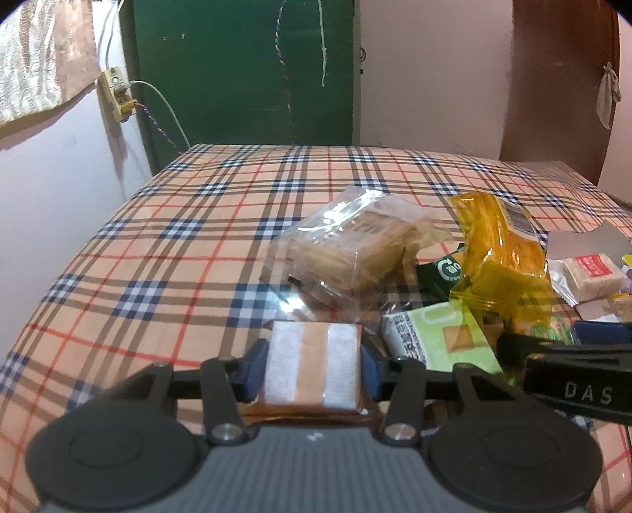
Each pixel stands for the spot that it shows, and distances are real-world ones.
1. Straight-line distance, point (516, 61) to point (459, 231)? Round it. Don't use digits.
One hundred fifty-five centimetres.
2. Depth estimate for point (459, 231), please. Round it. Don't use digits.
Twenty-six centimetres.
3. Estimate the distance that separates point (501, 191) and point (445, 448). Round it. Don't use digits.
Forty centimetres.
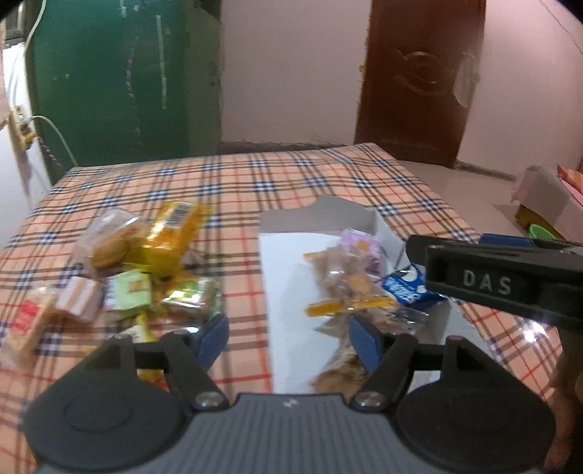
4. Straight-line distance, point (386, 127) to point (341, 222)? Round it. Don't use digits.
One hundred fifty-four centimetres.
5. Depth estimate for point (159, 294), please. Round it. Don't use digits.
Twenty-six centimetres.
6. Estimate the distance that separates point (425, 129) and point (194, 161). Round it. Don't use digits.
One hundred seventy centimetres.
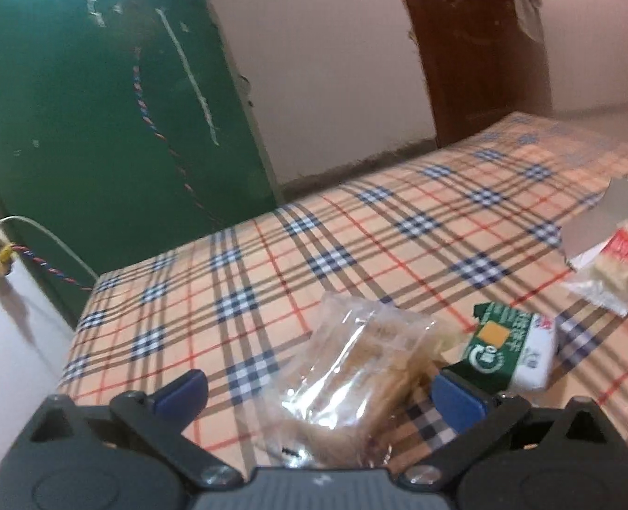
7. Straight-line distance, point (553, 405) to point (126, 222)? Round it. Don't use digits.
Seventy-one centimetres.
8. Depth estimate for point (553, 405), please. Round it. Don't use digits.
Fourteen centimetres.
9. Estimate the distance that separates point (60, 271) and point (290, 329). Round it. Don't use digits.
Sixty-six centimetres.
